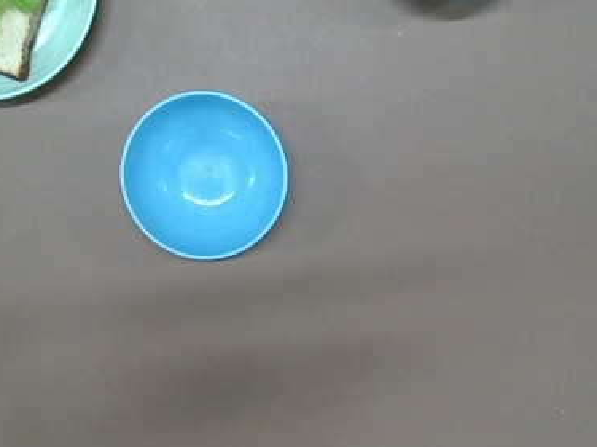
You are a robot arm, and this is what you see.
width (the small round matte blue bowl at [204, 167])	0.135 metres
